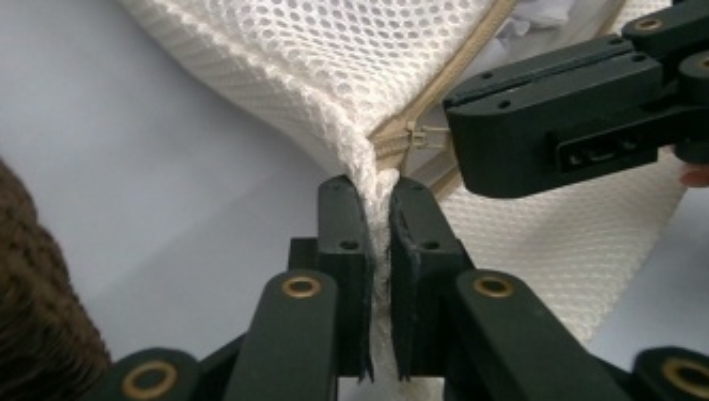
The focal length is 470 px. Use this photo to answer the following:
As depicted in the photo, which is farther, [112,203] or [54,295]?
[112,203]

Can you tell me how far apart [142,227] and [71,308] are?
0.130 ft

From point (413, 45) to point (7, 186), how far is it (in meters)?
0.10

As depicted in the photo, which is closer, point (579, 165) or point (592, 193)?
point (579, 165)

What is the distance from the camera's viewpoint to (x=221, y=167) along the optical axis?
0.15 m

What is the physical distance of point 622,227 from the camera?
144mm

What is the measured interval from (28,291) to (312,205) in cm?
9.5

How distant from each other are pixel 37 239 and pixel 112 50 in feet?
0.33

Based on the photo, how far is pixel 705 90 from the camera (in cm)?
8.5

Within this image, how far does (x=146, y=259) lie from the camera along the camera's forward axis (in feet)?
0.43

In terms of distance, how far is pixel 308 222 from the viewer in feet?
0.49

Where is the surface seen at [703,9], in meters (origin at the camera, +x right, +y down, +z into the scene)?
(0.074, -0.041, 0.103)

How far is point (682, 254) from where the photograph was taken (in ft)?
0.59

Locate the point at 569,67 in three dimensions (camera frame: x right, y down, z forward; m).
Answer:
(0.042, -0.026, 0.093)

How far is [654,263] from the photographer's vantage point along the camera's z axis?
0.18m

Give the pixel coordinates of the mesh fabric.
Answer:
(349,28)

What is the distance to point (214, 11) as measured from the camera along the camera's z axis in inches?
4.09

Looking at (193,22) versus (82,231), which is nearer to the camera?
(193,22)
